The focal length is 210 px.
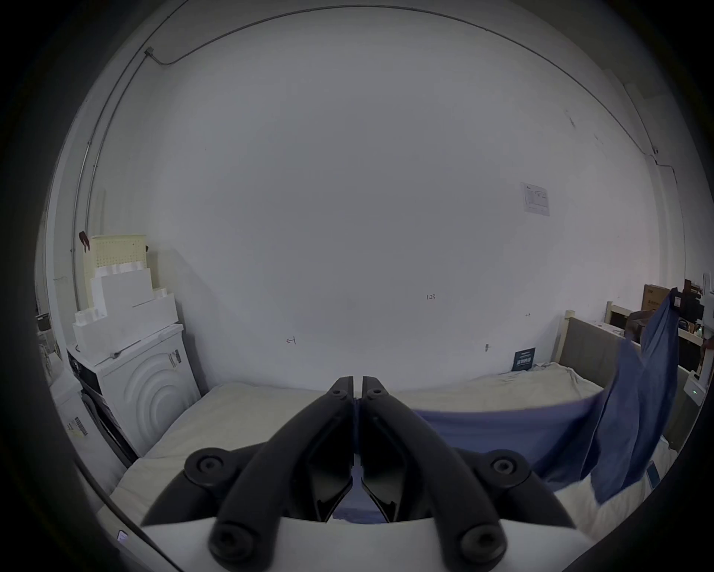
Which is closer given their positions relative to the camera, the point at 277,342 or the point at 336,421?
the point at 336,421

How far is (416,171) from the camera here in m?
0.814

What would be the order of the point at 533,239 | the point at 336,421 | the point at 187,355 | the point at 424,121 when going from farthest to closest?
the point at 187,355, the point at 533,239, the point at 424,121, the point at 336,421

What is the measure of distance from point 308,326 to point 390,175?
2.468 feet

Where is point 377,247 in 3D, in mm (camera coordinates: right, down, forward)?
(83, -163, 870)

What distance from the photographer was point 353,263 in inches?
34.66

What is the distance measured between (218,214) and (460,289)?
47.67 inches

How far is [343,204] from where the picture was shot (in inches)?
33.19

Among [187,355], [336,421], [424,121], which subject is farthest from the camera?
[187,355]

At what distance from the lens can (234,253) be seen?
0.880 metres

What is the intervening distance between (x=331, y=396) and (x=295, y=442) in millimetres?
33

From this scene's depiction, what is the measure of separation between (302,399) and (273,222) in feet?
2.692

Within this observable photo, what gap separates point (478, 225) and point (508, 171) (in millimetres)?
381

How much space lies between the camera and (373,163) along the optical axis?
0.811m

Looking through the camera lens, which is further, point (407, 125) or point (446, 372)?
point (446, 372)

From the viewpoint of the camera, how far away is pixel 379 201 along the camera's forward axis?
0.839 m

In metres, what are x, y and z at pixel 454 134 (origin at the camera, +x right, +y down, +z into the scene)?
(0.464, -0.732, 0.774)

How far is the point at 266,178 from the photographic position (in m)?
0.824

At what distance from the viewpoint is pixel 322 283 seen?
35.24 inches

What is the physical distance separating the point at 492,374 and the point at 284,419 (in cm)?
105.8

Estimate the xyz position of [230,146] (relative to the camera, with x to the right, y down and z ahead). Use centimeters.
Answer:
(-65.0, -71.6, 79.2)

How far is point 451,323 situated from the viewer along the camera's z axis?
0.914m

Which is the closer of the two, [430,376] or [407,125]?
[407,125]
